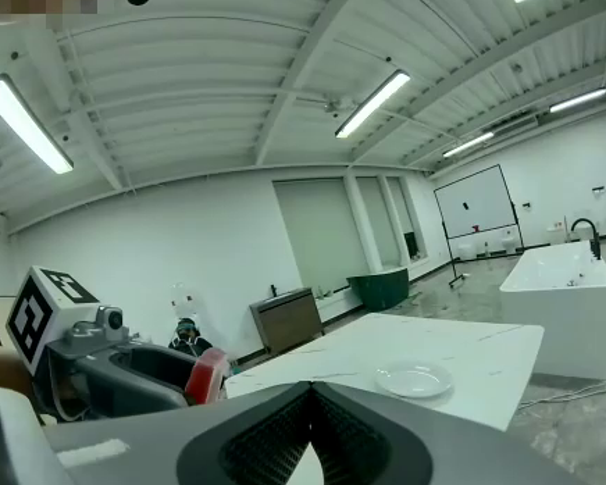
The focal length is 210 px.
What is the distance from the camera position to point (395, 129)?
3.14 meters

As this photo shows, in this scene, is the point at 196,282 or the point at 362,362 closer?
the point at 362,362

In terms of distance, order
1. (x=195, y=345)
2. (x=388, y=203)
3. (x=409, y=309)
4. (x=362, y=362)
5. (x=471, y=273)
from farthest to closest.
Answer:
(x=388, y=203), (x=471, y=273), (x=409, y=309), (x=195, y=345), (x=362, y=362)

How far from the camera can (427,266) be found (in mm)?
4497

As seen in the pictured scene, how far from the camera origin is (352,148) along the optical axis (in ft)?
12.86

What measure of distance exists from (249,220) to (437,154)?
464.5cm

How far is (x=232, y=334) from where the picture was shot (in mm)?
2703

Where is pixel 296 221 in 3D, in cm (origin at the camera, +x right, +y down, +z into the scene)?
(-10.8, -35.8, 361.1)

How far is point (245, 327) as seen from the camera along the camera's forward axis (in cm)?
280.4

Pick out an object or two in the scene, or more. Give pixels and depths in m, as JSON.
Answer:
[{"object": "plate", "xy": [414, 381], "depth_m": 0.350}]

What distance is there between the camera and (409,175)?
494.2cm

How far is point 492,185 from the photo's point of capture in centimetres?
251.1

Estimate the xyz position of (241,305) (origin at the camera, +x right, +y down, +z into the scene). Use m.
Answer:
(-0.901, 0.879, 2.864)

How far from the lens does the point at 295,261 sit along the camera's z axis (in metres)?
3.37

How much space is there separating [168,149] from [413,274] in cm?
499.7

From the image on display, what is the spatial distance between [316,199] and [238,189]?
1394 mm

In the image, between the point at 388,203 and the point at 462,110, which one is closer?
the point at 462,110

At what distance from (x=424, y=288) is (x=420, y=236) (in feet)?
5.08
